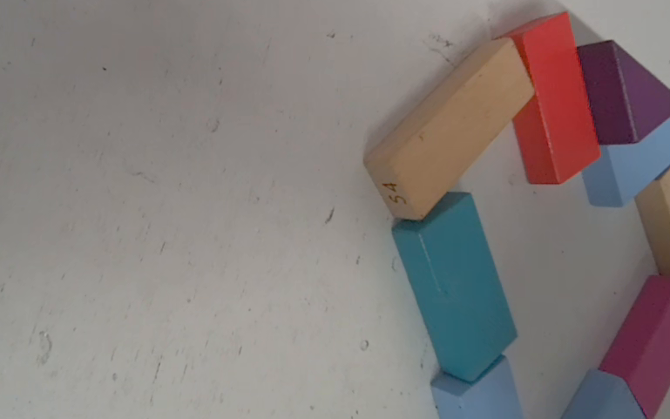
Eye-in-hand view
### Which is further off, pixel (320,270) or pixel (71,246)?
pixel (320,270)

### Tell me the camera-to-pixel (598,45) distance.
About 0.269 m from the camera.

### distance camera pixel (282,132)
Depth: 0.199 m.

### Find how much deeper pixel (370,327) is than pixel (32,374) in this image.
That's about 0.078 m.

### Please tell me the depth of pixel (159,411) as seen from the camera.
The depth is 0.178 m.

